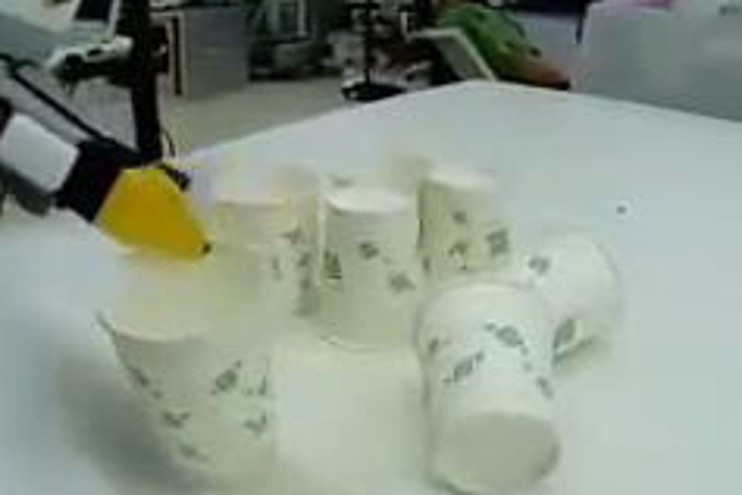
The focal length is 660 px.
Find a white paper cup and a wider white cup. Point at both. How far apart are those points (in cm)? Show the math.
White paper cup: at (374, 277), depth ≈ 37.6 cm
Wider white cup: at (461, 224), depth ≈ 41.6 cm
Offset in the image plane ≈ 5.8 cm
Depth offset = 41.6 - 37.6 = 4.0 cm
Distance = √(offset in the image plane² + depth offset²) = √(5.8² + 4.0²) = 7.0 cm
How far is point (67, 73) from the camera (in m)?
0.532
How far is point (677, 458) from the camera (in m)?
0.301
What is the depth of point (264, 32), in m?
5.085
